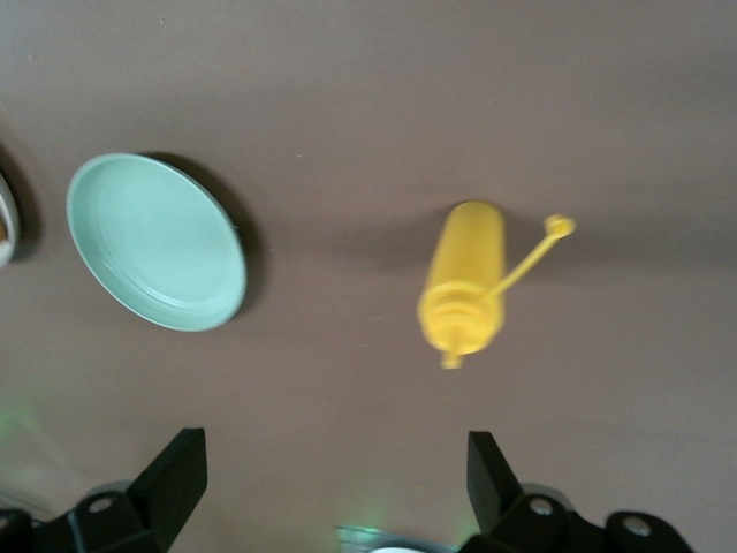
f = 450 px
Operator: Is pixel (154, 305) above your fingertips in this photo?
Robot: Yes.
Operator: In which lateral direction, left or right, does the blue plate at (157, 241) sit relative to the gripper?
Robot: It's left for the blue plate at (157, 241).
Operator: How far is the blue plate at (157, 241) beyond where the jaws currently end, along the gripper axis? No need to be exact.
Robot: 32 centimeters.
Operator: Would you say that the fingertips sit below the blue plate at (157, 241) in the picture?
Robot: Yes.
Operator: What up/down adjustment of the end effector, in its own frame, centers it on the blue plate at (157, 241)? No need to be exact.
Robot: Just 6 centimeters up.
